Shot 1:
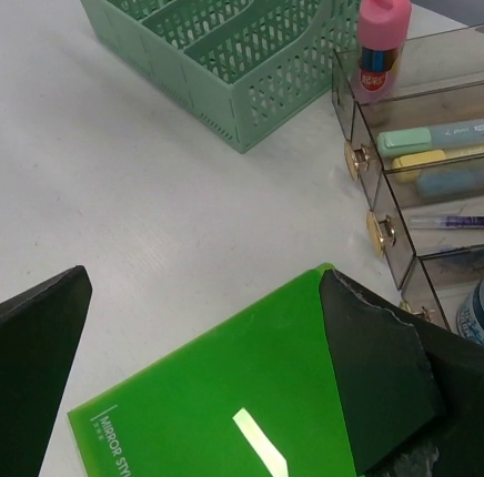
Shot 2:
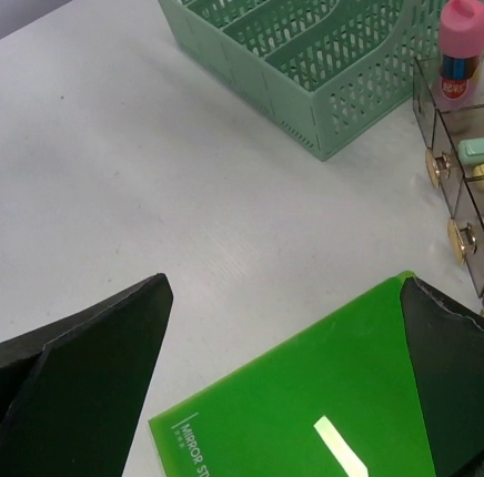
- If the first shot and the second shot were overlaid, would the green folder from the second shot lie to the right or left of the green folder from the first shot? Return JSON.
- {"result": "right"}
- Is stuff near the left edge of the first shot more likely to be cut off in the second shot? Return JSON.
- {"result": "no"}
